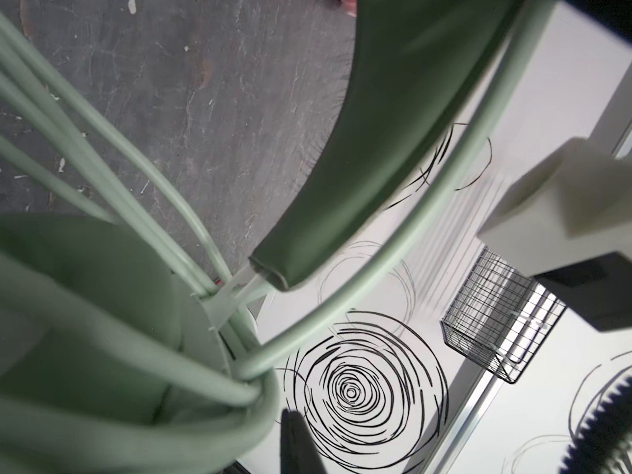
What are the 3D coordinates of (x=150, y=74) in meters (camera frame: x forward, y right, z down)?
(0.210, -0.115, -0.106)

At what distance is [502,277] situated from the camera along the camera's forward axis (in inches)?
25.33

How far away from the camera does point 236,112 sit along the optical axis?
323 mm

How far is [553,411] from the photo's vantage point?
2.103 ft

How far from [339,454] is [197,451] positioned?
2.507 feet

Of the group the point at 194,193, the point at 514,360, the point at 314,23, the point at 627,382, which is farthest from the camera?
the point at 514,360

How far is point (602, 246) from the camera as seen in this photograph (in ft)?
0.338

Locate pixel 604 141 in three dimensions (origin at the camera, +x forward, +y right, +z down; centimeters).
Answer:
(62.8, 43.7, -14.1)

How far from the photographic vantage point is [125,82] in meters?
0.195

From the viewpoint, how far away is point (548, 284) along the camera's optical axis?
0.124 m

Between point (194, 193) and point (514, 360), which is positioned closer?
point (194, 193)

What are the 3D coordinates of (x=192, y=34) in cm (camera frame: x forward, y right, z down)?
(23.1, -9.3, -14.1)

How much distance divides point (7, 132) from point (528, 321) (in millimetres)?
707

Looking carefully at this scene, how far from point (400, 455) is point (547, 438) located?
23.9 centimetres

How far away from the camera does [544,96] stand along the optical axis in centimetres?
65.8

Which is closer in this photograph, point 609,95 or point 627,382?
point 627,382

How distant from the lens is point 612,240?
10.1 cm

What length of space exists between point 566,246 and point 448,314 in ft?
1.939

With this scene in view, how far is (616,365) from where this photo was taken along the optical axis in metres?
0.625

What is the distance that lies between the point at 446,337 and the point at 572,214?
0.611m

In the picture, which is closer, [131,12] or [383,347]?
[131,12]

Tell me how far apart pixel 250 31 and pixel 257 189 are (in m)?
0.191

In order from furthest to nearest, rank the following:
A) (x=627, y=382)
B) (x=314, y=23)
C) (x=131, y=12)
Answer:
(x=314, y=23) → (x=131, y=12) → (x=627, y=382)
